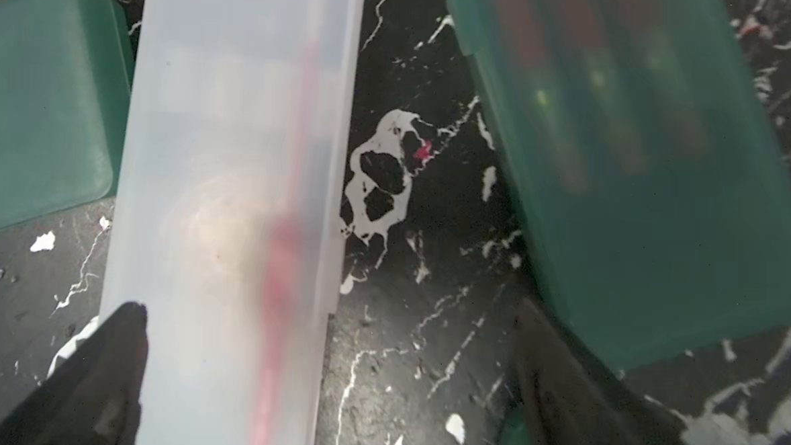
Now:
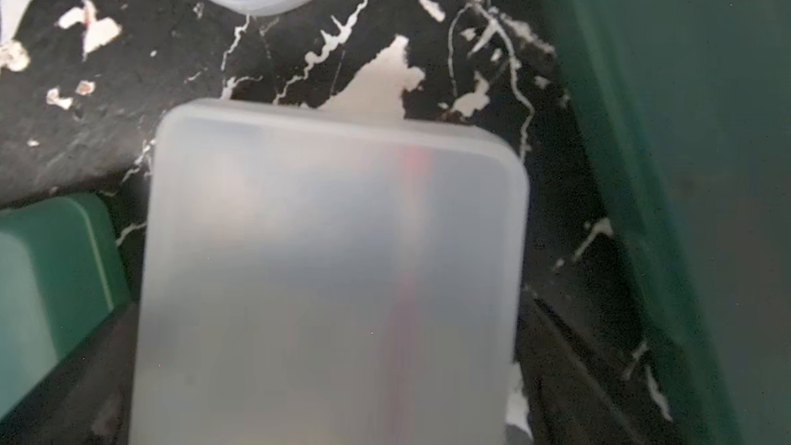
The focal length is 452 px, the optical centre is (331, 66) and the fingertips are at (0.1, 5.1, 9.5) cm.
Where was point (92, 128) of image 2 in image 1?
out of view
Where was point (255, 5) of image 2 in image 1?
out of view
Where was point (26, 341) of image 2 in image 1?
[72, 62]
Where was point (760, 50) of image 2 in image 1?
out of view
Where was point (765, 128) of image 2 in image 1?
out of view
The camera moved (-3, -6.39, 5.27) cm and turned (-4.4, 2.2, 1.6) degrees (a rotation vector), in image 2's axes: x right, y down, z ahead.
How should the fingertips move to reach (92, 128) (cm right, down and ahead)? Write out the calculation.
Match in image 1: out of view, so can't triangulate
Depth ≈ 11.5 cm
Right of the camera ≈ -6.1 cm
Down from the camera ≈ 1.4 cm
From the fingertips = (right, down, depth) − fingertips = (-6.1, 1.4, 11.5) − (0.1, 5.1, 9.5) = (-6.2, -3.7, 2.0) cm
Would the fingertips close on that exact spot? no
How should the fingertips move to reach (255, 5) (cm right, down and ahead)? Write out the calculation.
Match in image 1: out of view, so can't triangulate
Depth ≈ 10.4 cm
Right of the camera = (x − centre x) × depth ÷ focal length = (255 − 331) × 10.4 ÷ 452 = -1.7 cm
Down from the camera = (y − centre y) × depth ÷ focal length = (5 − 66) × 10.4 ÷ 452 = -1.4 cm
From the fingertips = (right, down, depth) − fingertips = (-1.7, -1.4, 10.4) − (0.1, 5.1, 9.5) = (-1.8, -6.5, 0.9) cm
Would the fingertips close on that exact spot? no
